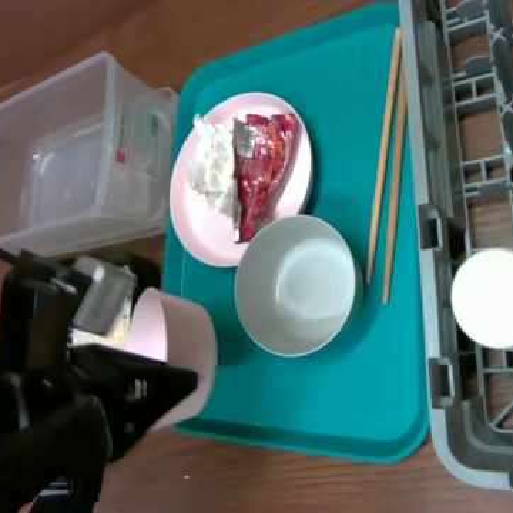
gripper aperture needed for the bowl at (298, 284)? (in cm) I'd put it at 11.3 centimeters.
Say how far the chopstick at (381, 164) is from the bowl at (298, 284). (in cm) They're about 13.4 centimeters apart.
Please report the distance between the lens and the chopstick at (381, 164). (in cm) Estimated at 41.6 centimeters.
